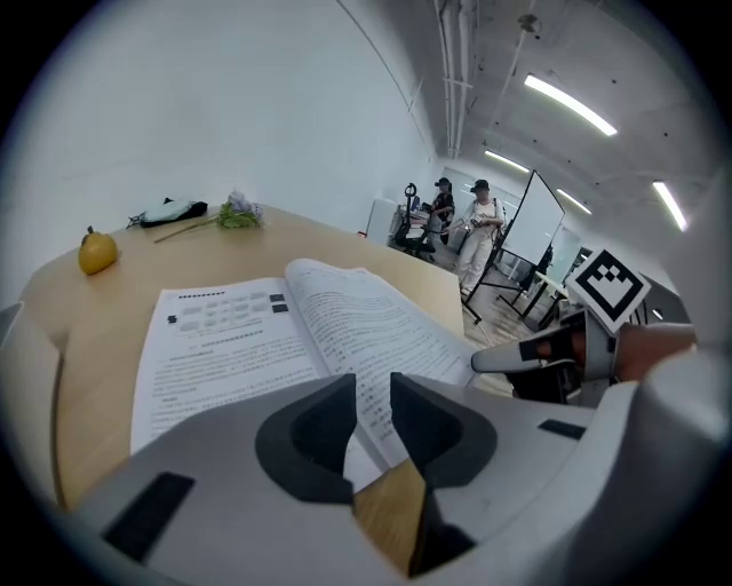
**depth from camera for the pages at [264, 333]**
approximately 0.16 m

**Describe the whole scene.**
A gripper with dark fingertips is held over a light wooden table, where an open booklet lies near a yellow pear-like fruit, a flower on a long stem and a dark and pale bundle. Another gripper with a black and white square marker reaches in from the right. Behind the table, people in caps stand near a whiteboard on a stand, under bright ceiling lights.

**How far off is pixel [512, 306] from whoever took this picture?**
approximately 2.31 m

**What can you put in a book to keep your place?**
A bookmark

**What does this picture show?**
A wide-angle view from a gripper over a wooden table with an open printed booklet, in a white room with people in the background.

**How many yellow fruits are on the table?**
One

